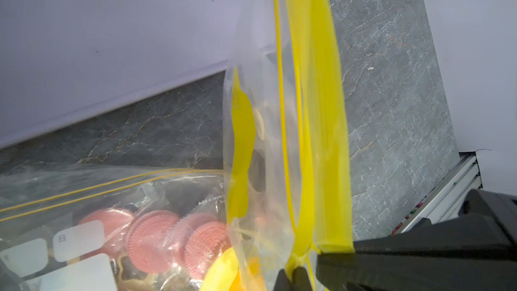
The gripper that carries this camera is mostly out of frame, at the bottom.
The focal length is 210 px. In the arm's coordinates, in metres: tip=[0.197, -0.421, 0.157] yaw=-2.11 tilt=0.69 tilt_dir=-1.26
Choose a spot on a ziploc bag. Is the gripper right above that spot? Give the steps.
Ziploc bag: pixel (114, 267)
Where the gripper would land: (230, 225)
Offset right in the picture ≈ -0.083 m
Offset up in the picture ≈ -0.018 m
Picture right, in the arm's axes = (cos(yaw), sin(yaw)) = (cos(-2.11), sin(-2.11)) = (-0.513, -0.858)
Picture up, in the arm's axes = (-sin(yaw), cos(yaw)) = (0.858, -0.513)
Move = offset right * picture right + offset up * picture up = -0.083 * (-0.513, -0.858) + (-0.018) * (0.858, -0.513) = (0.027, 0.080) m
Target = tip + move = (0.197, -0.421) + (0.027, 0.080) = (0.224, -0.341) m
Length of the move = sqrt(0.027^2 + 0.080^2) = 0.084 m
Lined up (within 0.02 m)? 0.084 >= 0.02, so no
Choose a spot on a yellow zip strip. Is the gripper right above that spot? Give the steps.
Yellow zip strip: pixel (52, 207)
Where the gripper would land: (230, 225)
Offset right in the picture ≈ -0.127 m
Offset up in the picture ≈ 0.021 m
Picture right, in the arm's axes = (cos(yaw), sin(yaw)) = (cos(-2.11), sin(-2.11)) = (-0.513, -0.858)
Picture up, in the arm's axes = (-sin(yaw), cos(yaw)) = (0.858, -0.513)
Move = offset right * picture right + offset up * picture up = -0.127 * (-0.513, -0.858) + 0.021 * (0.858, -0.513) = (0.083, 0.098) m
Target = tip + move = (0.197, -0.421) + (0.083, 0.098) = (0.280, -0.323) m
Length of the move = sqrt(0.083^2 + 0.098^2) = 0.128 m
Lined up (within 0.02 m)? 0.128 >= 0.02, so no
